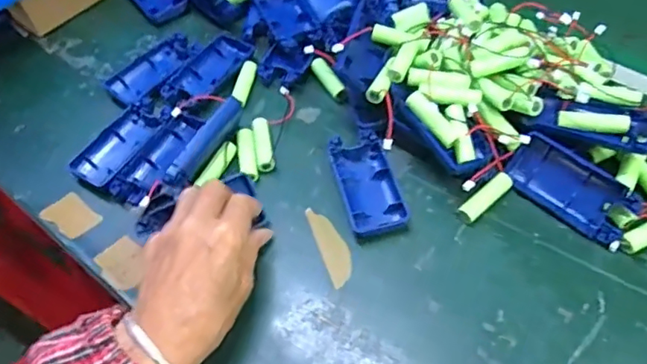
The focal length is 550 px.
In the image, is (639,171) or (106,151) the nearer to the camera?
(639,171)

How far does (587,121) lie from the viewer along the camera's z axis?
411 millimetres

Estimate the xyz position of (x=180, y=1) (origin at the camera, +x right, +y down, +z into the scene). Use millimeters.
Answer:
(-149, -187, 568)

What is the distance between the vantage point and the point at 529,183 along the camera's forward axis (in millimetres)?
432

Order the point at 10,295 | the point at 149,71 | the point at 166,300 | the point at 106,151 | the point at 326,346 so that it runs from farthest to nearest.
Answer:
the point at 10,295 → the point at 149,71 → the point at 106,151 → the point at 326,346 → the point at 166,300

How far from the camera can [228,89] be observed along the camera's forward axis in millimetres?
502

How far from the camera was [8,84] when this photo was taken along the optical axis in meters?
0.536

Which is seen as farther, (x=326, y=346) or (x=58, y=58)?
(x=58, y=58)

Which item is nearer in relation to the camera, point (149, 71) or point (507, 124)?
point (507, 124)

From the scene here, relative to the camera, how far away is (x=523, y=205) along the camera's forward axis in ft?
1.387

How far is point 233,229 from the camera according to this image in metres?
0.348

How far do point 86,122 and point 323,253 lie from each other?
0.269m

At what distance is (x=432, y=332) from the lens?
374 mm

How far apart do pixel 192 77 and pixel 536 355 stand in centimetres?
37.5

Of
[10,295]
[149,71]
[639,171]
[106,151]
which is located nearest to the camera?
[639,171]

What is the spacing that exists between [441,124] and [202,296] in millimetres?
214

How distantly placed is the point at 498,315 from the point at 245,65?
310mm

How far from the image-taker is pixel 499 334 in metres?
0.369

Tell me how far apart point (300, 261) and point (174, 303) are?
0.110 meters

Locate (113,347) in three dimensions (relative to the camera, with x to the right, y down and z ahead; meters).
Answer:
(-0.120, 0.095, 0.313)

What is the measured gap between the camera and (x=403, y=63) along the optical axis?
0.445 meters

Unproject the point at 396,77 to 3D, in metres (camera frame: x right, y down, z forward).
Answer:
(0.059, -0.084, 0.442)

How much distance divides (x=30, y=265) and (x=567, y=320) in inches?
30.47
